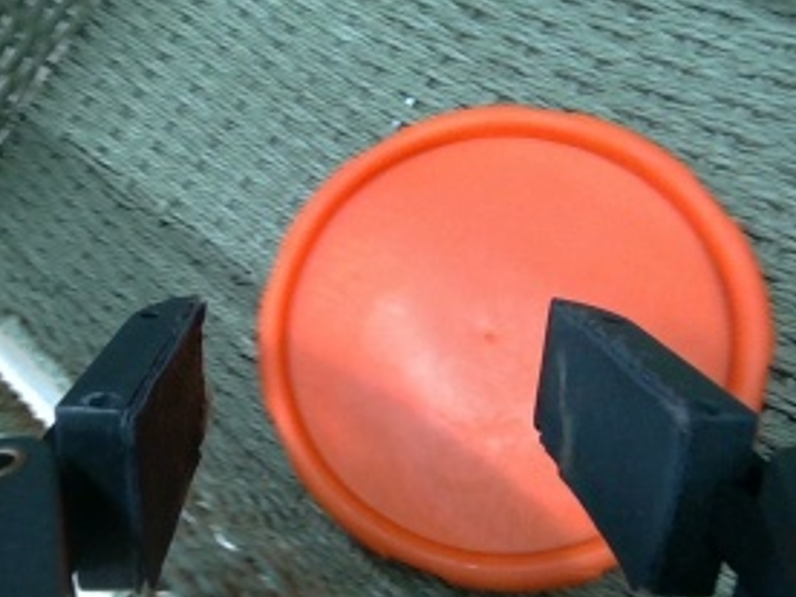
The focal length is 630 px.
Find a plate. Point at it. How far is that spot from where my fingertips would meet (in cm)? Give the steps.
Where the fingertips would meet: pixel (360, 330), depth ~ 11.2 cm
Plate: pixel (480, 307), depth ~ 19.9 cm
Forward = object depth - fingertip depth = 19.9 - 11.2 = 8.7 cm
Right of the fingertips ~ 4.5 cm
Down from the fingertips ~ -0.2 cm
Total distance = sqrt(forward**2 + right**2 + down**2) = sqrt(8.7**2 + 4.5**2 + (-0.2)**2) = 9.8 cm
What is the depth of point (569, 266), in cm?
19.0
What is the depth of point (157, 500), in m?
0.078
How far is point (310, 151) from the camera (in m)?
0.258
